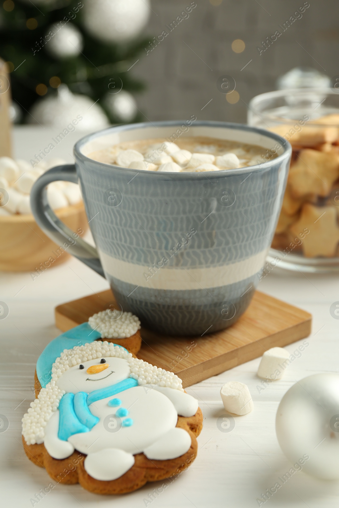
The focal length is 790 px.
### width of the gray ceramic mug?
4.0 inches

### How wide do my fingers need to spread to hold the snowman cookie at pixel (x=107, y=416)?
2.8 inches

### how long is the white ornament on table at pixel (x=68, y=112) actually, not in the image
3.0 inches

### Depth estimate for the gray ceramic mug, please.
14.4 inches

